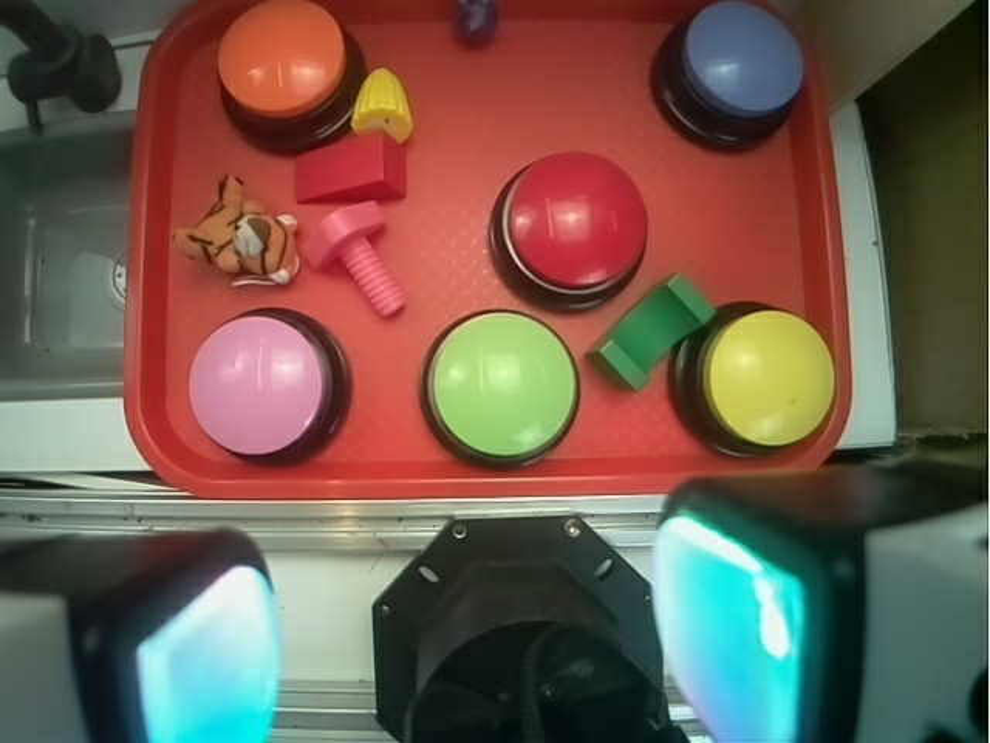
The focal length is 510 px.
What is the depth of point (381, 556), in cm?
28.4
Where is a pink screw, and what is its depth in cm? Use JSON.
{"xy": [359, 257], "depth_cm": 26.8}
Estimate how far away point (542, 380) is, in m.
0.26
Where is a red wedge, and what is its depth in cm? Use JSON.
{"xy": [353, 171], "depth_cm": 27.7}
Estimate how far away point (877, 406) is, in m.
0.29
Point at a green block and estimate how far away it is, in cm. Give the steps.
Position in the image: (648, 332)
Endpoints: (608, 376), (695, 289)
Size in the image = √((695 - 608)² + (376 - 289)²) = 123 px
True size ≈ 6.6 cm
Depth = focal length · true size / size in the image = 510 · 6.6 / 123 = 27.4 cm
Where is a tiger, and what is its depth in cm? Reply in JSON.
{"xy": [235, 232], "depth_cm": 25.9}
